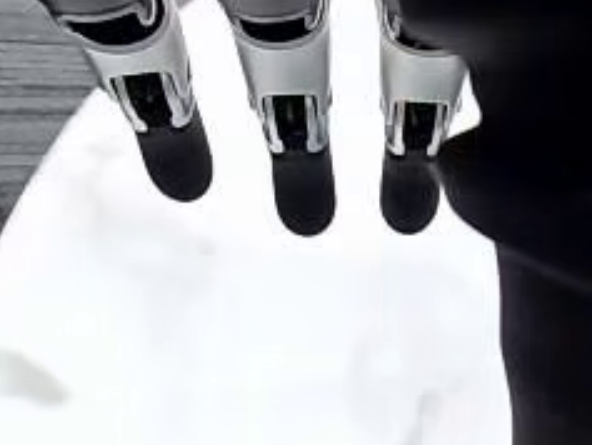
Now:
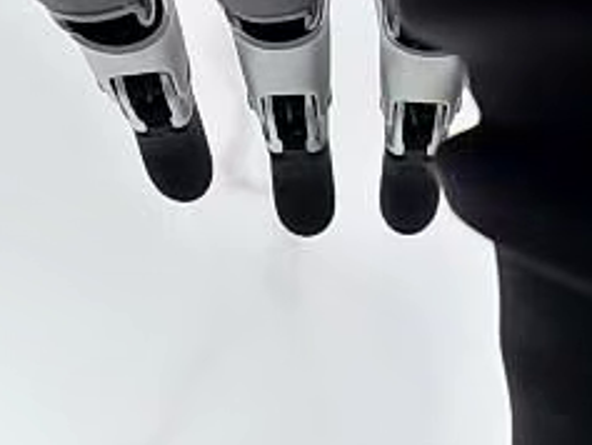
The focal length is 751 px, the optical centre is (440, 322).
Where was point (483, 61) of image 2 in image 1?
on the gripper
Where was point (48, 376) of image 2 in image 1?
[380, 306]
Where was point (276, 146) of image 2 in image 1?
on the gripper
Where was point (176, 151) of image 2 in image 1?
on the gripper
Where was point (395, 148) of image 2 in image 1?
on the gripper
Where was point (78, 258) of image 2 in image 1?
hidden
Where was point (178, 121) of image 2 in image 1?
on the gripper
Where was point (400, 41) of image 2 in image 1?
on the gripper
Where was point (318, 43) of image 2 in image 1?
on the gripper
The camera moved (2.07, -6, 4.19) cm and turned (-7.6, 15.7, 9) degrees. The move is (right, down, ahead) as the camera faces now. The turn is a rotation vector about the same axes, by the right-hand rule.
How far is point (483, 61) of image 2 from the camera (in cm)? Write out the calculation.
Match in image 1: it moves with the camera, so can't triangulate
Depth ≈ 6.1 cm
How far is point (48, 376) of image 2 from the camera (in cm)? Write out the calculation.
Match in image 1: (380, 306)
Lens distortion: small
With the camera's turn undone = (380, 306) rotated by (7.6, -15.7, -9) degrees = (151, 228)
Shift in y = 228 − 376 = -148 px
Pixels from centre = 228 − 322 = -94 px
Depth = (focal length × move down − pixels from centre × move ahead) ÷ shift = (751 × (-6) − (-94) × 4.19) ÷ (-148) = (-4506 − (-393.86)) ÷ (-148) = -4112.14 ÷ (-148) = 27.8 cm
